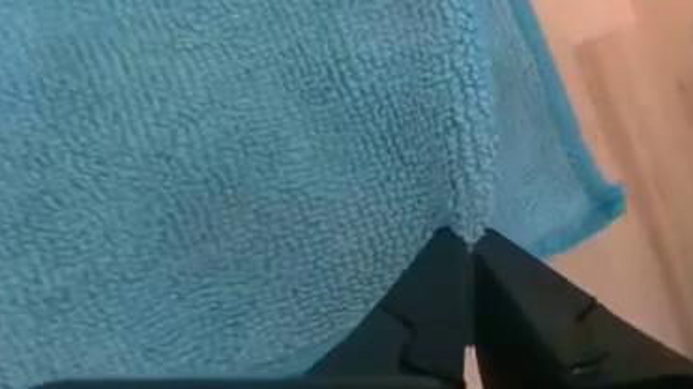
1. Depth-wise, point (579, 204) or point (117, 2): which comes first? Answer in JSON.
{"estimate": "point (117, 2)"}
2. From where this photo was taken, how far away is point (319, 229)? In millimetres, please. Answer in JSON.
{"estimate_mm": 128}
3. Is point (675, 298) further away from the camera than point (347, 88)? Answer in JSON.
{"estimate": true}
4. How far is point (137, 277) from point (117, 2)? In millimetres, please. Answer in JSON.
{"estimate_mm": 54}
